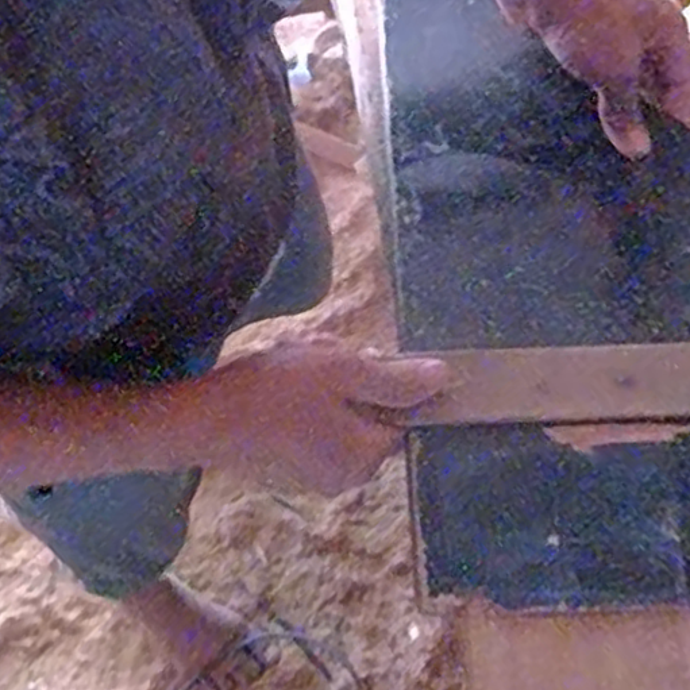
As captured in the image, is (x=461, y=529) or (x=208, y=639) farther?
(x=208, y=639)

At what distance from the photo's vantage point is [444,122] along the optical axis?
1.778ft

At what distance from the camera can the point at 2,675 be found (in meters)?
1.128

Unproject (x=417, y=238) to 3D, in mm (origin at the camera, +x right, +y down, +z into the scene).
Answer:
(44, -66, 513)

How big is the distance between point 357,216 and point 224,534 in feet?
1.652

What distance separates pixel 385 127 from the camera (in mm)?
542

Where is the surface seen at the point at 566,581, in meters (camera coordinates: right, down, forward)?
(0.113, 0.120, 0.453)

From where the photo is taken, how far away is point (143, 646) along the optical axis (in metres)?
1.148

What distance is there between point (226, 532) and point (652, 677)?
83.3 centimetres

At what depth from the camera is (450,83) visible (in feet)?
1.803

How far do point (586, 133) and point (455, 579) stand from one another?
28.4cm

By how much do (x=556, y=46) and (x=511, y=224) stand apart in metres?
0.108

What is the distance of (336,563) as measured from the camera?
1194 millimetres

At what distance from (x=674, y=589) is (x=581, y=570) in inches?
1.82

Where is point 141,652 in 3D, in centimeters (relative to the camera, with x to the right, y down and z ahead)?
(-27.1, 40.4, 114.5)

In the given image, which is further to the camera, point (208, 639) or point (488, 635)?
point (208, 639)

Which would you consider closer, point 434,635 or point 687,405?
point 687,405

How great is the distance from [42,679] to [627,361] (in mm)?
952

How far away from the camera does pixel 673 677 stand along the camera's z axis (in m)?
0.445

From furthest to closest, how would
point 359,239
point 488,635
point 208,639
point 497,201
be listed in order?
point 359,239 → point 208,639 → point 497,201 → point 488,635

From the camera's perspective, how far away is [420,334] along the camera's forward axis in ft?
1.618

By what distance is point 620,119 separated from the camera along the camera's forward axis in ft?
1.693

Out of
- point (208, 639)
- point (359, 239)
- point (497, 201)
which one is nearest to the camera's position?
point (497, 201)
